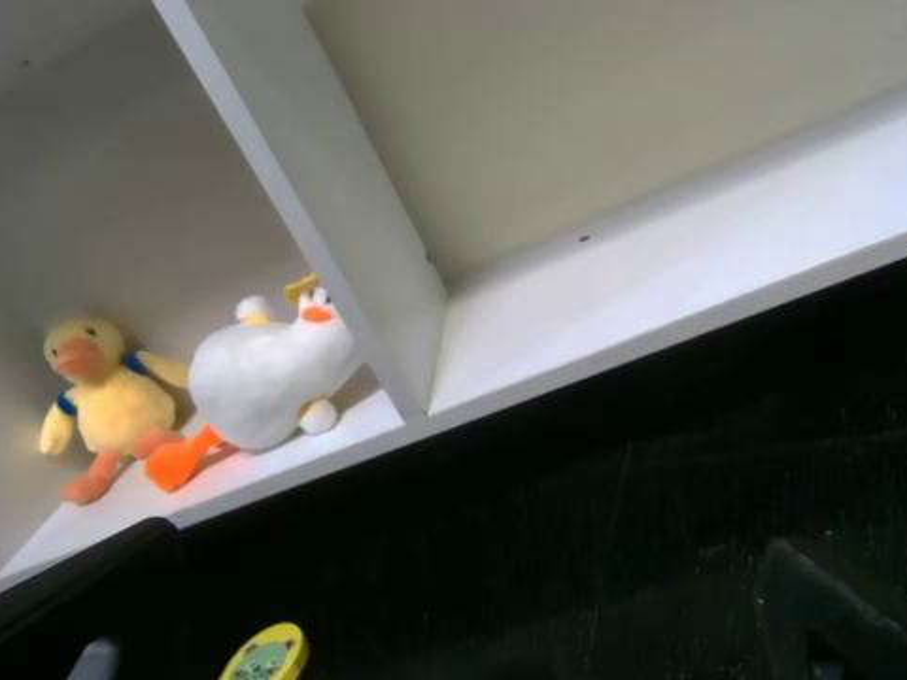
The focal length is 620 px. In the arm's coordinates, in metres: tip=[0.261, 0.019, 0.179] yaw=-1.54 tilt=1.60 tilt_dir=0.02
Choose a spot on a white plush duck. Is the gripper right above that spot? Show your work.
White plush duck: at (269, 369)
Going straight down, the gripper lands: below the image
Error right in the image ≈ -0.152 m
Error up in the image ≈ 0.227 m
Image right, in the arm's axes = (cos(yaw), sin(yaw)) = (cos(-1.54), sin(-1.54)) = (0.031, -1.000)
Image up, in the arm's axes = (-sin(yaw), cos(yaw)) = (1.000, 0.031)
Move = error right × image right + error up × image up = -0.152 × (0.031, -1.000) + 0.227 × (1.000, 0.031) = (0.222, 0.159) m
New position = tip + move = (0.261, 0.019) + (0.222, 0.159) = (0.483, 0.178) m
Length of the move = √(0.222² + 0.159²) = 0.273 m
Lined up (within 0.02 m)? 0.273 ≥ 0.02, so no
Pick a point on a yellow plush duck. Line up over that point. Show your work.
Yellow plush duck: at (118, 405)
Going straight down, the gripper lands: below the image
Error right in the image ≈ -0.311 m
Error up in the image ≈ 0.297 m
Image right, in the arm's axes = (cos(yaw), sin(yaw)) = (cos(-1.54), sin(-1.54)) = (0.031, -1.000)
Image up, in the arm's axes = (-sin(yaw), cos(yaw)) = (1.000, 0.031)
Move = error right × image right + error up × image up = -0.311 × (0.031, -1.000) + 0.297 × (1.000, 0.031) = (0.287, 0.320) m
New position = tip + move = (0.261, 0.019) + (0.287, 0.320) = (0.548, 0.339) m
Length of the move = √(0.287² + 0.320²) = 0.430 m
Lined up to begin with (within 0.02 m)? 0.430 ≥ 0.02, so no
